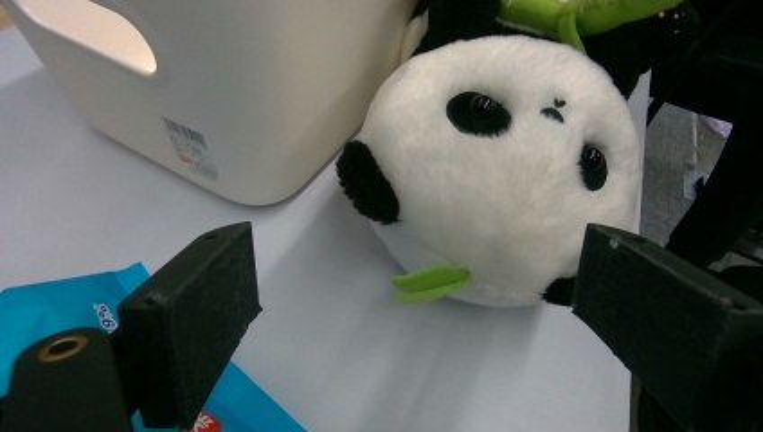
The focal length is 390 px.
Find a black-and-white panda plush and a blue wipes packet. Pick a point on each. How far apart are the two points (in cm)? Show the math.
Black-and-white panda plush: pixel (488, 161), depth ≈ 14.6 cm
Blue wipes packet: pixel (45, 308), depth ≈ 12.7 cm
Gap across the image ≈ 15.8 cm
Depth gap = 14.6 - 12.7 = 1.9 cm
Distance = √(gap across the image² + depth gap²) = √(15.8² + 1.9²) = 15.9 cm
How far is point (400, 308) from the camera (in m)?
0.21
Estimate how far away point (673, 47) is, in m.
0.21
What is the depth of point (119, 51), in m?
0.17
